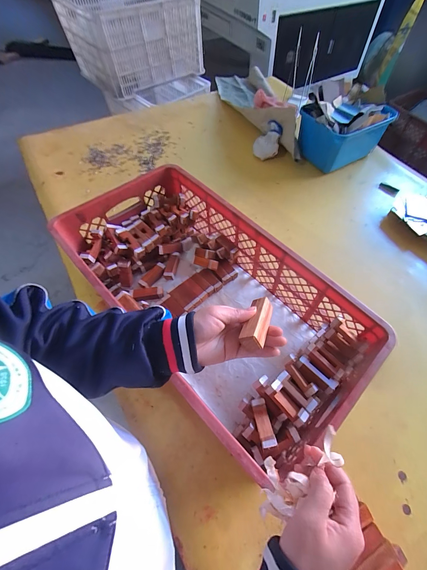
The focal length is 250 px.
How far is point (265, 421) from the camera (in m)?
0.405
